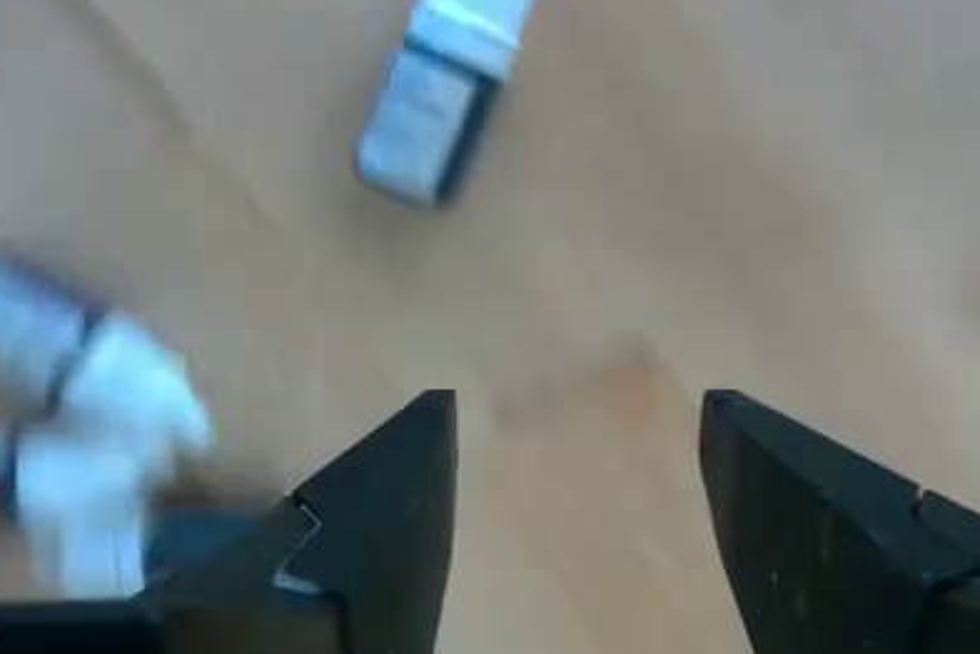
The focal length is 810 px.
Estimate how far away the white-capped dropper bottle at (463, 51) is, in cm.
11.5
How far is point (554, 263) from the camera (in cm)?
14.5
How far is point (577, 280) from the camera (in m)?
0.146
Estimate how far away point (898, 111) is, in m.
0.137
